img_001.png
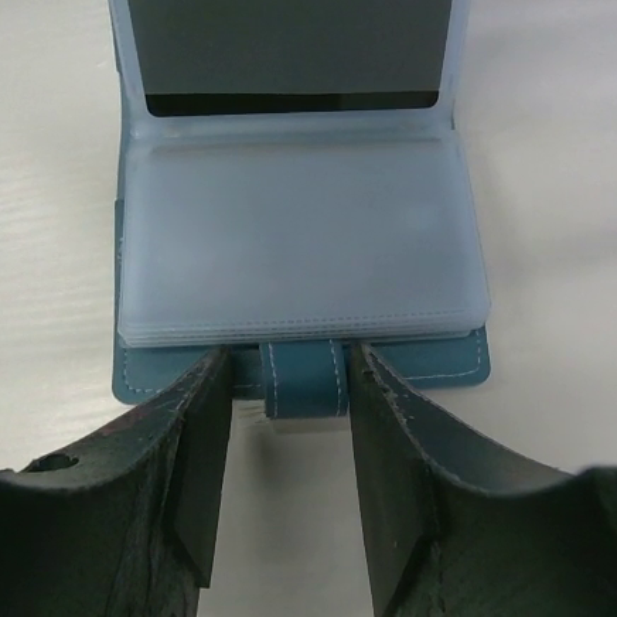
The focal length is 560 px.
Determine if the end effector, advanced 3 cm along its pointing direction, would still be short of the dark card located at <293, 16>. Yes.
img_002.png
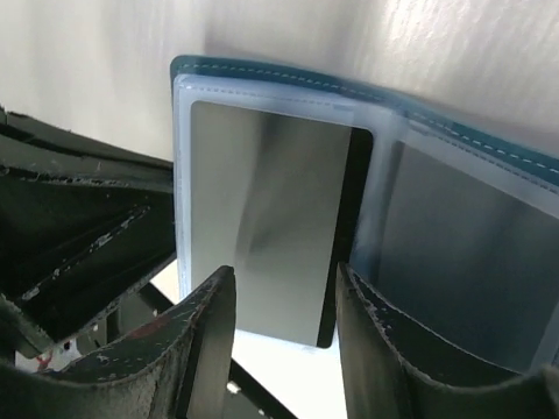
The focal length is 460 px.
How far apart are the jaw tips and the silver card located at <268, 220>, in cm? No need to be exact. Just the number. 2
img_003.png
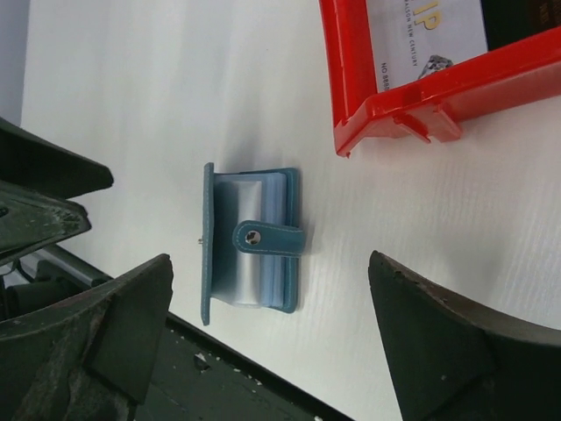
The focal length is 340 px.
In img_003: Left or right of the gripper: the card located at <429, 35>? right
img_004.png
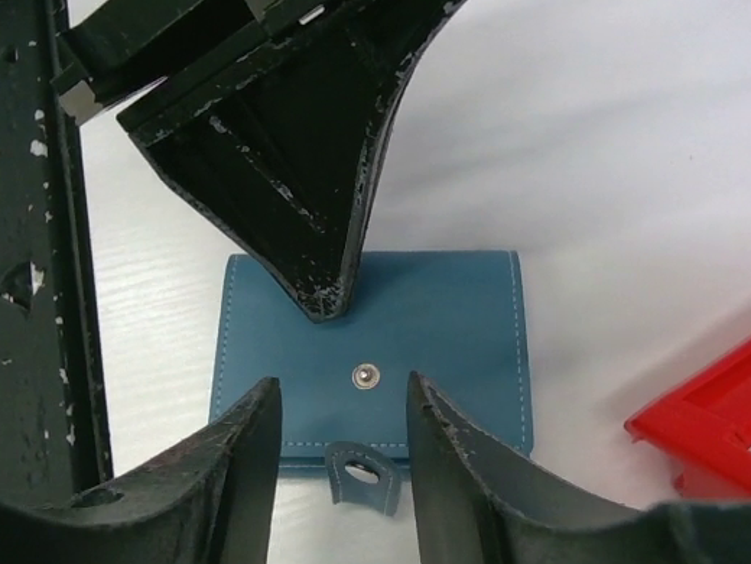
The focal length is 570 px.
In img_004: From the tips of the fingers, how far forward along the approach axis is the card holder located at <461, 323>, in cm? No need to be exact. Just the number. 4
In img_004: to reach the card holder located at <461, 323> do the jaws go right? Yes.
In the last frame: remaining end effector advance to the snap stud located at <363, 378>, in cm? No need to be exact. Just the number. 2
